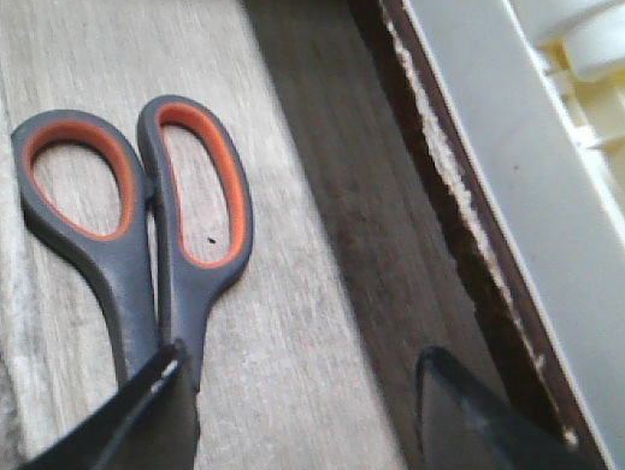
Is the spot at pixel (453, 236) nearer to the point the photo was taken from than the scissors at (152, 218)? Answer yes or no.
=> Yes.
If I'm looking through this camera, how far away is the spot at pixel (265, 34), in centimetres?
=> 26.5 centimetres.
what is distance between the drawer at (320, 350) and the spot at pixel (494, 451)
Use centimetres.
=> 13.4 centimetres.
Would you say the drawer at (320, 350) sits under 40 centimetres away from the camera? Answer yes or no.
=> Yes.
